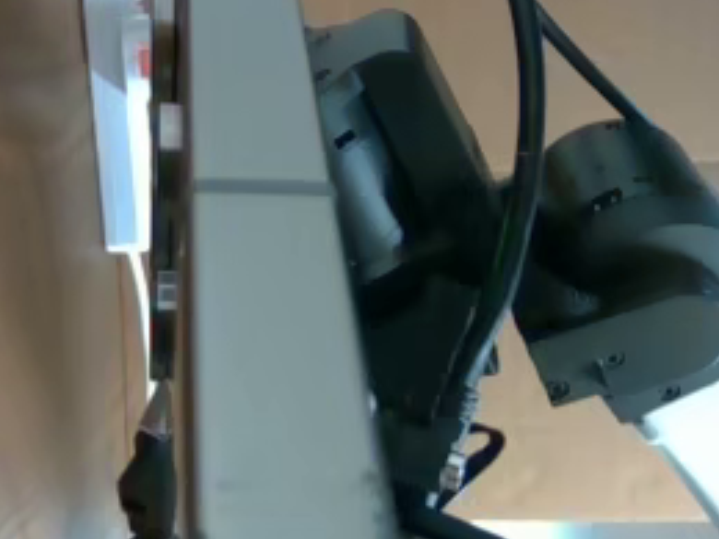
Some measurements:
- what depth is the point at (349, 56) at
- It's about 24.6cm away.
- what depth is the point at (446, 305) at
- It's about 26.6cm away.
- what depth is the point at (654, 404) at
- It's about 28.9cm away.
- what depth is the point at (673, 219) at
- It's about 25.8cm away.
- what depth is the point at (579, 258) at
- It's about 26.2cm away.
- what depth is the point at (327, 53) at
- It's about 25.2cm away.
